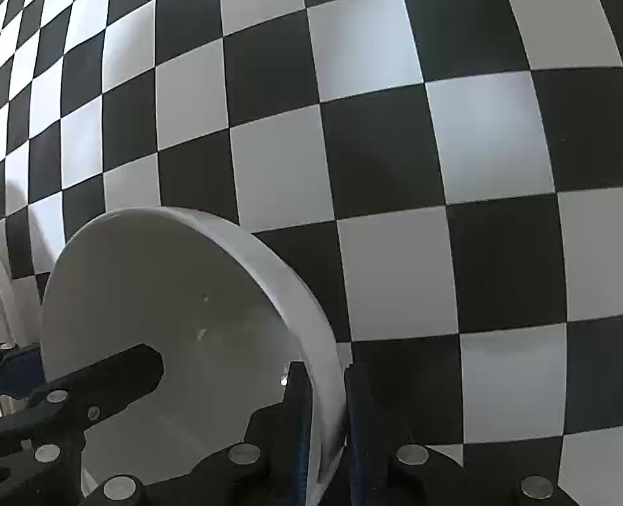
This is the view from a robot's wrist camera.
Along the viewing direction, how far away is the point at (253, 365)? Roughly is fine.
17cm
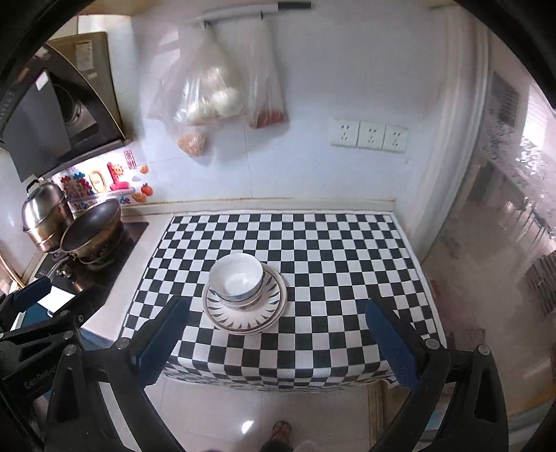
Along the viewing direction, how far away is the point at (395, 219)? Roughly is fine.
62cm
